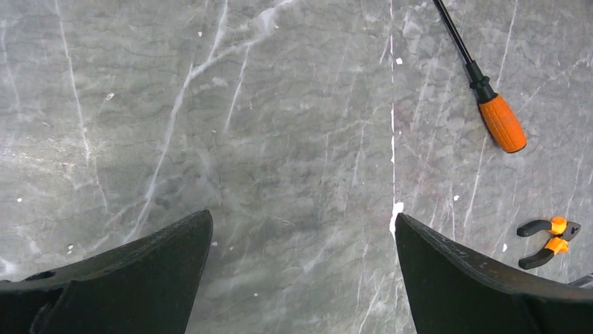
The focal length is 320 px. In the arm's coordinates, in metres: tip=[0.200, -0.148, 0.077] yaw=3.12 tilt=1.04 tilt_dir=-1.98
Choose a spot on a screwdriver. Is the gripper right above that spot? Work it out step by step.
Screwdriver: pixel (499, 117)
Where the gripper would land: (247, 211)
Error right in the image ≈ 0.251 m
Error up in the image ≈ 0.090 m
Image right, in the arm's axes = (cos(yaw), sin(yaw)) = (cos(3.12), sin(3.12)) = (-1.000, 0.022)
Image up, in the arm's axes = (-sin(yaw), cos(yaw)) = (-0.022, -1.000)
Move = error right · image right + error up · image up = 0.251 · (-1.000, 0.022) + 0.090 · (-0.022, -1.000) = (-0.253, -0.084) m
Goal = tip + move = (0.200, -0.148) + (-0.253, -0.084) = (-0.053, -0.232) m
Length of the move = √((-0.253)² + (-0.084)²) = 0.267 m
Lined up (within 0.02 m)? 0.267 ≥ 0.02, so no
